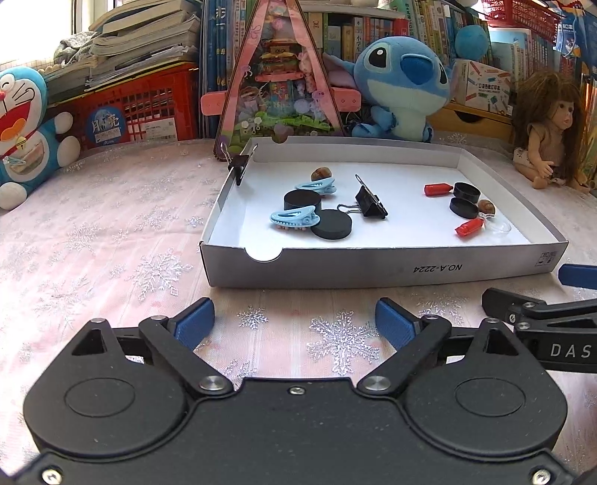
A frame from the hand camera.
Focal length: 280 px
Camera-wise, the point at 136,22 or the point at 456,34, which is closer?
Answer: The point at 136,22
How far into the scene is the point at 275,61, counting from the camera?
Answer: Approx. 31.6 cm
depth from camera for the point at 523,143
Answer: Approx. 39.6 cm
Let me know the depth of the point at 484,240.
Answer: Approx. 21.6 cm
Check: the point at 212,131 nearer than 18 cm to camera?
Answer: No
